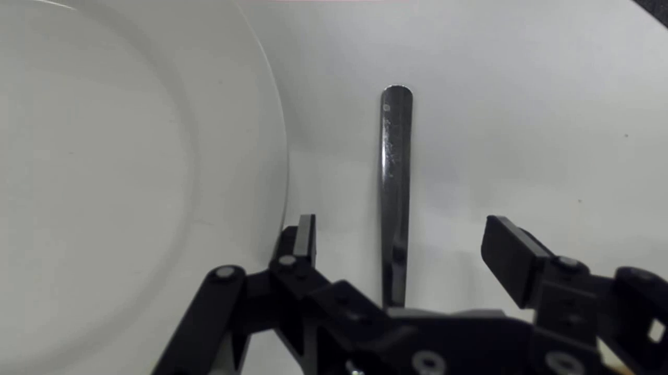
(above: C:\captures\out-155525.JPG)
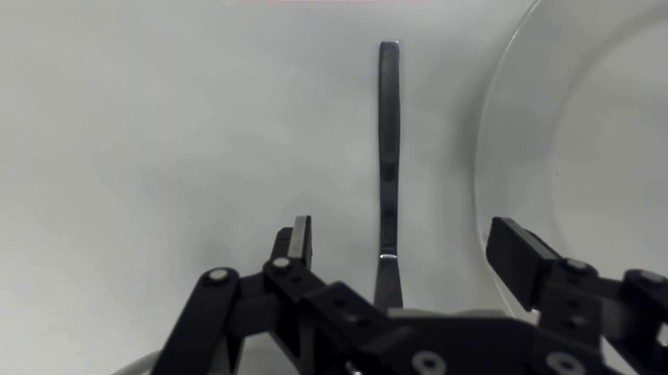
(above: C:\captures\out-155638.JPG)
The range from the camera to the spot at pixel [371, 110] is 19.2 centimeters.
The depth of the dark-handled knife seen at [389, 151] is 19.2 centimeters.
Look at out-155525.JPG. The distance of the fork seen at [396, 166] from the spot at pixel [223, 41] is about 10.1 centimeters.
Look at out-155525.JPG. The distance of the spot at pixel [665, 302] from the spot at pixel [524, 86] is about 12.4 centimeters.
